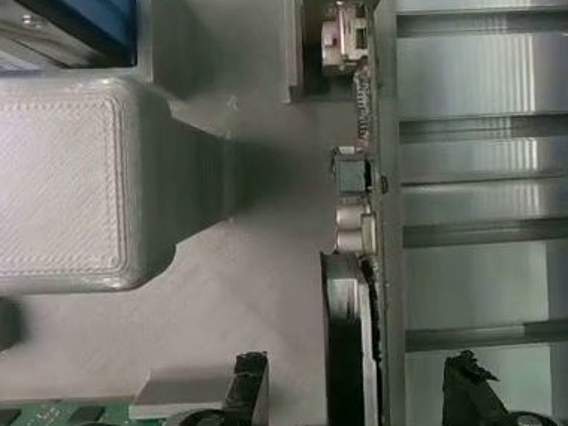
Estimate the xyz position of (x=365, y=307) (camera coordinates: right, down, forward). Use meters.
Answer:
(0.020, 0.022, 0.140)

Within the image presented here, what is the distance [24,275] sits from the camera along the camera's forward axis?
7.8 cm

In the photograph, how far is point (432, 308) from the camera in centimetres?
22.1

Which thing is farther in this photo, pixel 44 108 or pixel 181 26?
pixel 181 26

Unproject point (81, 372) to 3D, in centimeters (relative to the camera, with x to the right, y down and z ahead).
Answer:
(-7.4, 5.8, 22.4)

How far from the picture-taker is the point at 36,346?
22.3 cm

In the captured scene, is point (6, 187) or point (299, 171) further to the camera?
point (299, 171)

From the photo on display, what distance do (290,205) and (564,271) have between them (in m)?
0.11

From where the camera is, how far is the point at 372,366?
0.460 feet

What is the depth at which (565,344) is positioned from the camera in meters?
0.22

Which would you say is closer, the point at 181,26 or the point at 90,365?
the point at 181,26

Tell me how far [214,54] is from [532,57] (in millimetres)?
118

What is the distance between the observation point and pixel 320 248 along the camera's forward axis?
217 mm

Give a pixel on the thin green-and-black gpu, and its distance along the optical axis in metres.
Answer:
(360,272), 0.143 metres

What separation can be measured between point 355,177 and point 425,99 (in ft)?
0.30

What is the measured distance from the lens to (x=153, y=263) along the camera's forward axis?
0.08m

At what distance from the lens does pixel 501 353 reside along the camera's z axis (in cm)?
22.1

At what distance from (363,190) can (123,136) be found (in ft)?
0.24
